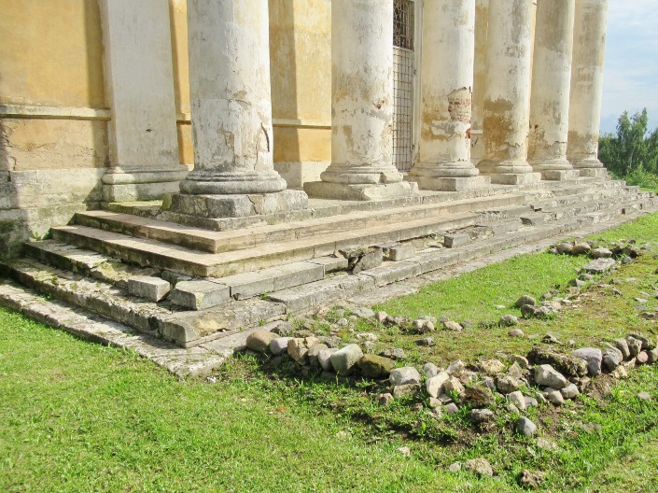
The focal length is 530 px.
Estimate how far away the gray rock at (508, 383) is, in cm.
341.6
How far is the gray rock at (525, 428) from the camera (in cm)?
306.8
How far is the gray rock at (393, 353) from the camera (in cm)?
398.0
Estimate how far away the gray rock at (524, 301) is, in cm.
547.3
